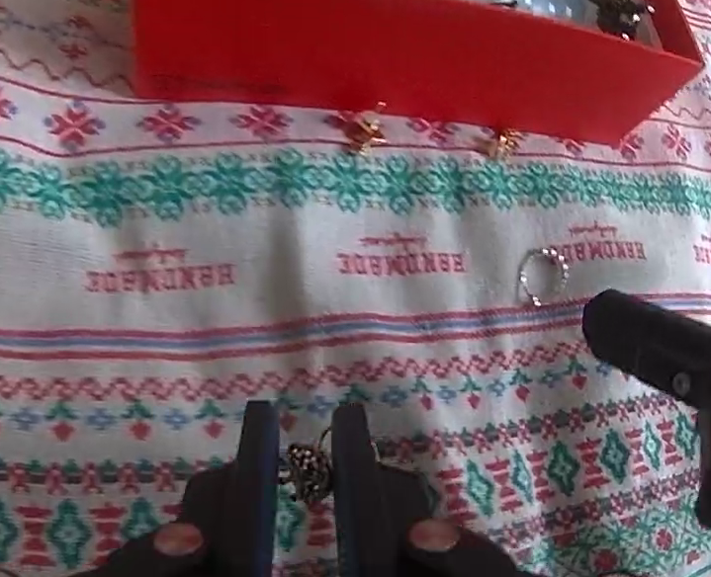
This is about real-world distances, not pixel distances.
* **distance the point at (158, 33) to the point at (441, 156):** 9.5 cm
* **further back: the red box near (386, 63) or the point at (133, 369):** the red box near (386, 63)
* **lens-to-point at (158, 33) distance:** 14.3 cm
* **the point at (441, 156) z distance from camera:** 19.0 cm
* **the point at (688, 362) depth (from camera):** 11.8 cm
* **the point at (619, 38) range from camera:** 15.7 cm
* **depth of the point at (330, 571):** 14.2 cm
